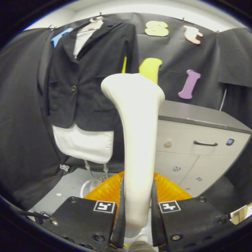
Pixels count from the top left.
The z-distance from the camera to the white mannequin torso at [85, 143] is 19.9 inches.
Measured from the camera, the dark jacket at [87, 81] is 15.7 inches away.
From the lens, the pale floor at [66, 190] is about 43.7 inches away.
When the black handle at [205, 143] and the spot at [180, 198] are compared by camera distance, the farther is the black handle at [205, 143].
The z-distance from the camera to the spot at [60, 182] is 47.5 inches.
Of the spot at [110, 48] and the spot at [170, 192], the one with the larger depth is the spot at [110, 48].
